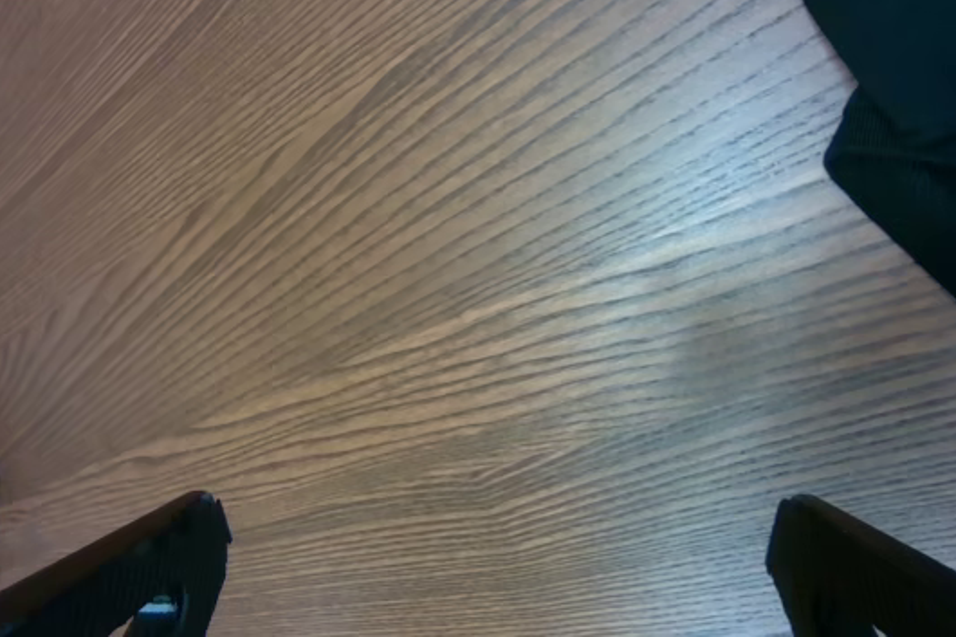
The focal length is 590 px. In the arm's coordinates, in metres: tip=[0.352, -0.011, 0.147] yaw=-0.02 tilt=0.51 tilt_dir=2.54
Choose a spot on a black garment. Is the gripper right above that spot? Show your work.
Black garment: pixel (938, 159)
Spot straight below the gripper: (664, 342)
Gap right in the image ≈ 0.082 m
Gap up in the image ≈ 0.068 m
Image right, in the arm's axes = (cos(yaw), sin(yaw)) = (cos(-0.02), sin(-0.02)) = (1.000, -0.020)
Image up, in the arm's axes = (-sin(yaw), cos(yaw)) = (0.020, 1.000)
Move = gap right * image right + gap up * image up = 0.082 * (1.000, -0.020) + 0.068 * (0.020, 1.000) = (0.083, 0.066) m
New position = tip + move = (0.352, -0.011) + (0.083, 0.066) = (0.435, 0.055) m
Length of the move = sqrt(0.083^2 + 0.066^2) = 0.106 m
Lined up (within 0.02 m)? 0.106 >= 0.02, so no
